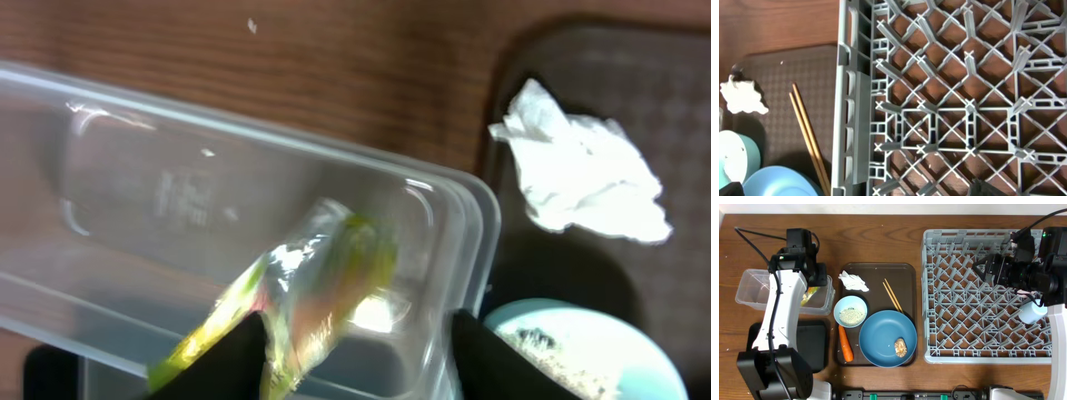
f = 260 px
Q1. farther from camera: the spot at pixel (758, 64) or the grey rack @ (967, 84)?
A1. spot at pixel (758, 64)

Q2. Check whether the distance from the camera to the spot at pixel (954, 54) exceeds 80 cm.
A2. no

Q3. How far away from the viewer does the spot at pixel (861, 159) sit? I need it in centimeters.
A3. 38.1

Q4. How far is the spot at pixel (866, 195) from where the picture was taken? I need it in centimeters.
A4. 39.6

